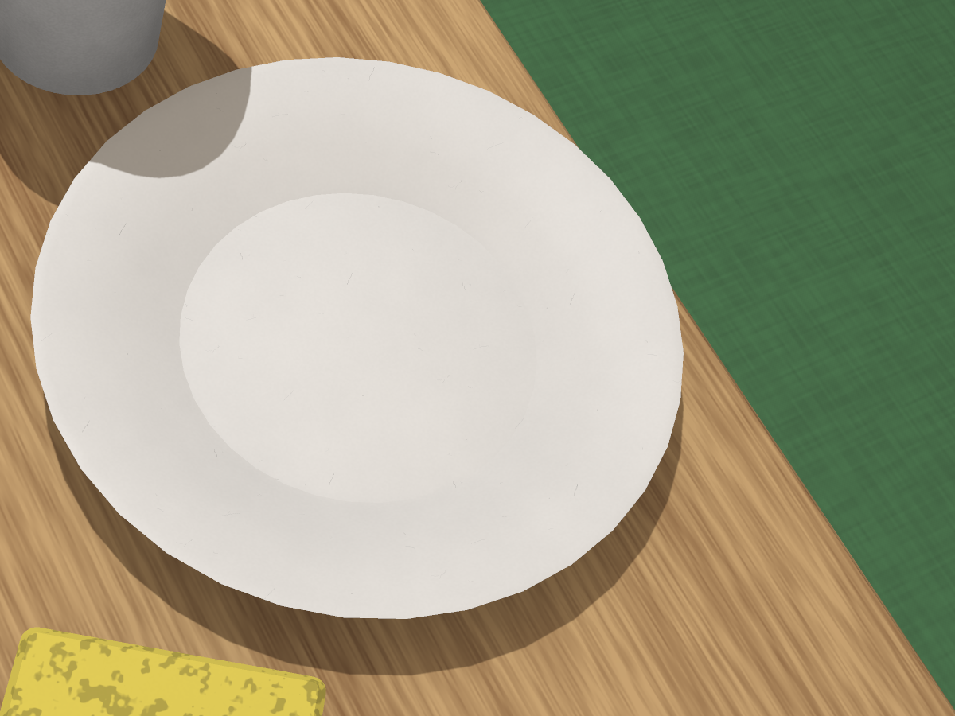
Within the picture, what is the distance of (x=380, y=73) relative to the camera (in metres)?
0.483

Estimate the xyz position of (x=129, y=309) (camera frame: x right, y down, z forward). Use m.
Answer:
(-0.092, -0.013, 0.437)

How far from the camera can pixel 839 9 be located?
5.416 feet

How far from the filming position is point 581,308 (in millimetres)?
464

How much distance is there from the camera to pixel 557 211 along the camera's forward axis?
1.562ft

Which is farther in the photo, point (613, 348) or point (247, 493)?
point (613, 348)

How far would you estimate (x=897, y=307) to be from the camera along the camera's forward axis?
58.03 inches

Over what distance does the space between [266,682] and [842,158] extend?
4.150 ft

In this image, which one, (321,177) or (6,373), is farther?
(321,177)

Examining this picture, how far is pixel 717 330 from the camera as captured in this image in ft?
4.672

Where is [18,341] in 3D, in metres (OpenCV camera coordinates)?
(-0.121, -0.004, 0.437)

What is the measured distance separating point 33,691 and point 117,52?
0.626 ft

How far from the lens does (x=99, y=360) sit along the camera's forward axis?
1.389ft

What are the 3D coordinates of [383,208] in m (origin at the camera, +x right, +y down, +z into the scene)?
(-0.027, -0.043, 0.476)

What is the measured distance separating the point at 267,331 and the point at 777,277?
1069mm

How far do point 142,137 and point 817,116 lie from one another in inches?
47.36

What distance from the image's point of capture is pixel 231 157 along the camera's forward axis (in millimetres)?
467

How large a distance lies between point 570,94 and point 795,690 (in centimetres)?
114.7

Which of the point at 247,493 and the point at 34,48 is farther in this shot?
the point at 34,48

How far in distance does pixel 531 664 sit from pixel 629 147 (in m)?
1.130

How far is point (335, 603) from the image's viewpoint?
0.397 m
